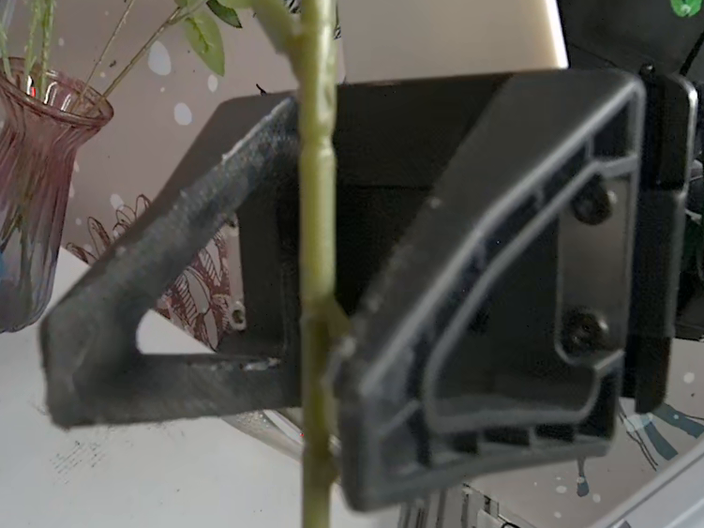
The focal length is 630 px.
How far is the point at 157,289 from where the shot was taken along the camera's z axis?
108 mm

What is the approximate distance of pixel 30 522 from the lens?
17.09 inches

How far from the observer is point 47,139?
50.3 cm

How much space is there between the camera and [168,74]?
71.1 cm

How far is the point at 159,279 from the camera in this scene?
0.356 ft

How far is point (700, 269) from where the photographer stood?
220mm

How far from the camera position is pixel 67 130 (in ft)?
1.66

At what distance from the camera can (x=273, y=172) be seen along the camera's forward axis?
0.442ft

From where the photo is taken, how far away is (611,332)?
0.13 m
